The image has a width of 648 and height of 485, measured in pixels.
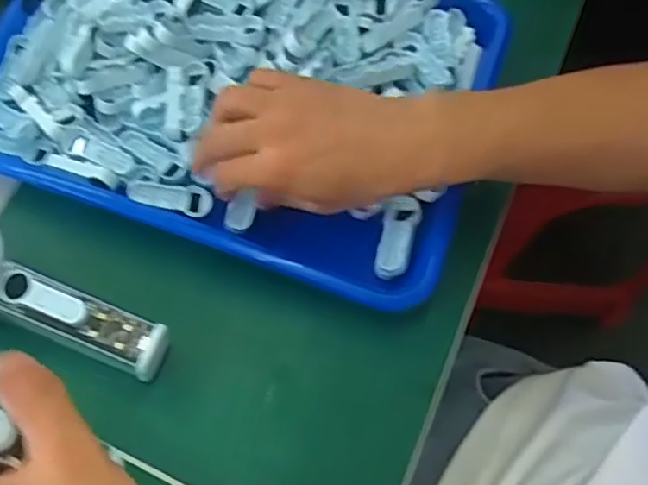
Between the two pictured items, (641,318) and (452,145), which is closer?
(452,145)

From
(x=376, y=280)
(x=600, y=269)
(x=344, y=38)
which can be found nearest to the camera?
(x=376, y=280)

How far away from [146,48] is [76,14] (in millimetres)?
62

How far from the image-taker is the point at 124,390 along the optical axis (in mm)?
384

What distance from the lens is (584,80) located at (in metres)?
0.384

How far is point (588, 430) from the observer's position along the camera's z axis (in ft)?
1.399

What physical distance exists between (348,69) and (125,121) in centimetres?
15.1

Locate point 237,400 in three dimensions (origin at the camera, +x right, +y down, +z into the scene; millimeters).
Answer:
(-55, 99, 396)

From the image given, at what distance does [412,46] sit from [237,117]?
0.146m

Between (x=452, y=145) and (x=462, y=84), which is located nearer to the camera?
(x=452, y=145)

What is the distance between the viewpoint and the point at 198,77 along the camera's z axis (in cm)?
42.1

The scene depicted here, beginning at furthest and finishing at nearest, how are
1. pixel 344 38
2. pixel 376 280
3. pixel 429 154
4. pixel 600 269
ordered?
pixel 600 269, pixel 344 38, pixel 376 280, pixel 429 154

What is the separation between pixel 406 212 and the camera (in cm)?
41.3

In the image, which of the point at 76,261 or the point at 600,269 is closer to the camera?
the point at 76,261

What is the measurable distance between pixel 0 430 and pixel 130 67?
0.906 feet

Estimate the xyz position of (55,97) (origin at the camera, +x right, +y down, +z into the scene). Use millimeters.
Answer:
(-179, -96, 410)

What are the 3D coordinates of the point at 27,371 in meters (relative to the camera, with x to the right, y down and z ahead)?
(-0.108, 0.047, 0.220)

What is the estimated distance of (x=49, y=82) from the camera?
0.411m

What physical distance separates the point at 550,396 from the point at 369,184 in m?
0.217

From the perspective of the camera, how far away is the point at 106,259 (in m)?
0.406

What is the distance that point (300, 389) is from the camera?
403mm

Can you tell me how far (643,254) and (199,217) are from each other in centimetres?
83.9

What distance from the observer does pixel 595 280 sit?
1080mm
